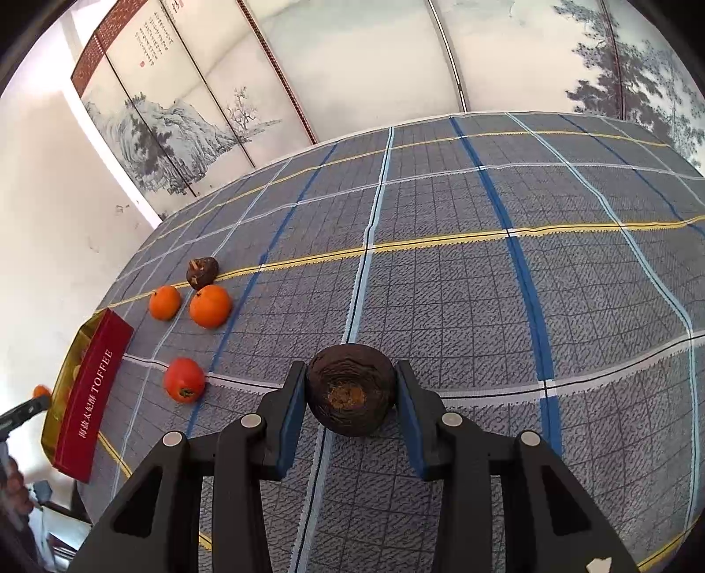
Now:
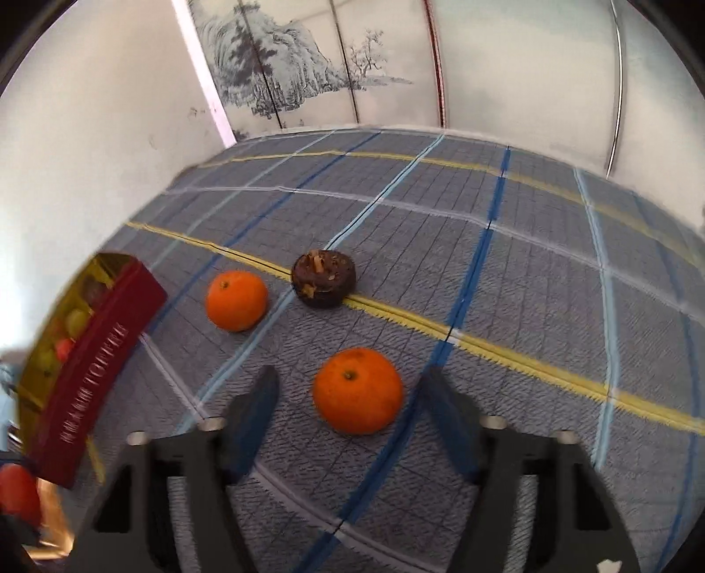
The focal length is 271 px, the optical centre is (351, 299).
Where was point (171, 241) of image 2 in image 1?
[130, 303]
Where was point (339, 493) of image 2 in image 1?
[209, 360]
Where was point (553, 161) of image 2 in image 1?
[371, 134]
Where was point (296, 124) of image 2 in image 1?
[207, 190]
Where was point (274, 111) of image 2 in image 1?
[186, 186]
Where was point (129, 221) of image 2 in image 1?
[95, 311]
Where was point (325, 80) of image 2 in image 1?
[217, 144]
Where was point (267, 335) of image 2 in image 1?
[182, 314]
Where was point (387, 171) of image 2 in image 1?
[247, 202]
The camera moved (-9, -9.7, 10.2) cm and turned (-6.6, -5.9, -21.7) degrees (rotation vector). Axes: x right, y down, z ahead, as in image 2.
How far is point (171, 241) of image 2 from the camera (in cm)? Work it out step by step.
Match in image 1: (130, 303)
Lens distortion: too large to triangulate
Depth ≈ 28.0 cm
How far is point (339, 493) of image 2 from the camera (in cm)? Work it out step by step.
Match in image 1: (209, 360)
Lens distortion: too large to triangulate
Depth ≈ 9.4 cm
